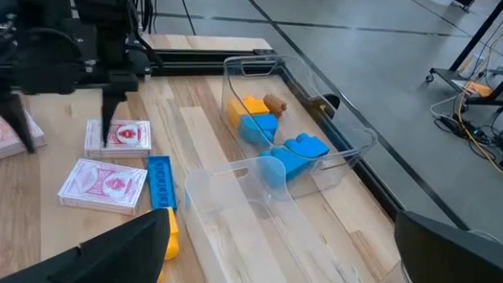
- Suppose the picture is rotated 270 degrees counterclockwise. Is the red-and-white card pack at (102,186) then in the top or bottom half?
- Top
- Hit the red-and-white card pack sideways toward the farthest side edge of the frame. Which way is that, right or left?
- Right
